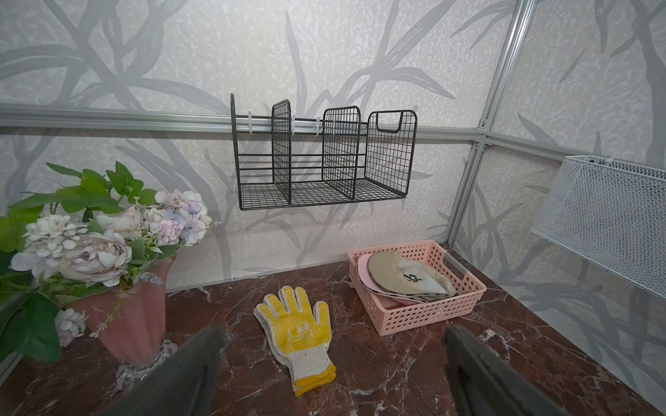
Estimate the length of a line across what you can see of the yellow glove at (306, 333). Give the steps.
Physical size ≈ 12.5 cm
Opposite edges: (274, 347), (330, 324)
Apparent size = √((330 - 274)² + (347 - 324)²) = 61 px
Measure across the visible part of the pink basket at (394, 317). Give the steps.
Physical size ≈ 22.7 cm
Opposite edges: (408, 243), (428, 323)
Apparent size = √((428 - 408)² + (323 - 243)²) = 82 px
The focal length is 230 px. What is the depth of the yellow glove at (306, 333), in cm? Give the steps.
Depth = focal length · physical size / apparent size = 230 · 12.5 / 61 = 47.1 cm
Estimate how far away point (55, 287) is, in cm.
23.5
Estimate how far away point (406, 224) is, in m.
0.845
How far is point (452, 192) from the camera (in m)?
0.866
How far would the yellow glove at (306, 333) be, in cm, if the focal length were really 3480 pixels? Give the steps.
Depth = focal length · physical size / apparent size = 3480 · 12.5 / 61 = 713.1 cm
